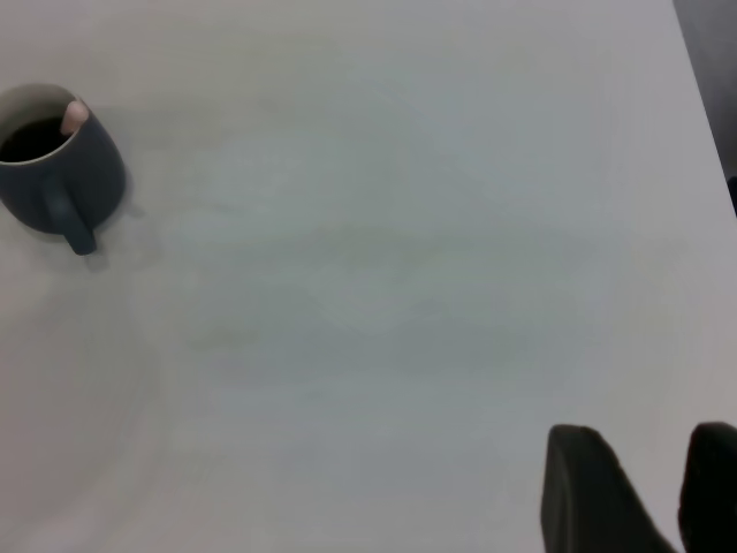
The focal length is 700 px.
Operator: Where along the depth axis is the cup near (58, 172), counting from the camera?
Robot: 489 millimetres.
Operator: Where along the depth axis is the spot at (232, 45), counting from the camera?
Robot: 652 millimetres.
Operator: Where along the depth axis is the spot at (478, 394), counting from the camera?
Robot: 488 millimetres.
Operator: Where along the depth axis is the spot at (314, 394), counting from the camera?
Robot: 487 millimetres.
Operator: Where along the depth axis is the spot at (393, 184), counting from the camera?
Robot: 575 millimetres.
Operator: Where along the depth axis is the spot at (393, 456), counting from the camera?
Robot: 466 millimetres.
